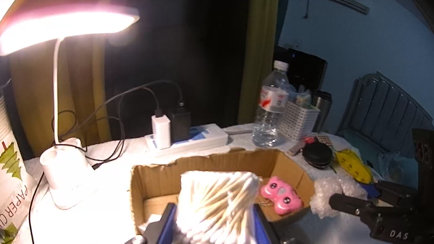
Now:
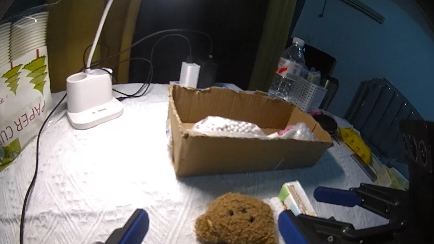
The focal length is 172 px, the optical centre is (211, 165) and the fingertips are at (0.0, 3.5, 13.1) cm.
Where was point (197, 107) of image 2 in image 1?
[166, 180]
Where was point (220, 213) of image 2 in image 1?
out of view
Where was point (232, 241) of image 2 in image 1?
out of view
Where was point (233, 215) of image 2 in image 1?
out of view
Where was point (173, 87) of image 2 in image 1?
[135, 167]
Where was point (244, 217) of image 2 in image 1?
out of view
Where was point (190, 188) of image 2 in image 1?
out of view
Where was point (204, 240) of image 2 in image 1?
out of view
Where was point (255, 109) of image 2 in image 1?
[233, 166]
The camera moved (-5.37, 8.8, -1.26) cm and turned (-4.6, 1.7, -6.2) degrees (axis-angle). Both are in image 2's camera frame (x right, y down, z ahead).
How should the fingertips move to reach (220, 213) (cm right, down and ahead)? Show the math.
In image 1: out of view, so can't triangulate
Depth by eye ≈ 14.3 cm
Right of the camera = (x − centre x) × depth ÷ focal length = (220 − 211) × 14.3 ÷ 172 = 0.7 cm
Down from the camera = (y − centre y) × depth ÷ focal length = (213 − 165) × 14.3 ÷ 172 = 4.0 cm
From the fingertips = (right, down, depth) − fingertips = (0.7, 4.0, 14.3) − (0.0, 3.5, 13.1) = (0.7, 0.5, 1.2) cm
Between the fingers? maybe
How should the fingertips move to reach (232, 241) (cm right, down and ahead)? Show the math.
In image 1: out of view, so can't triangulate
Depth by eye ≈ 13.3 cm
Right of the camera ≈ 1.8 cm
Down from the camera ≈ 6.4 cm
From the fingertips = (right, down, depth) − fingertips = (1.8, 6.4, 13.3) − (0.0, 3.5, 13.1) = (1.8, 2.9, 0.2) cm
Between the fingers? no
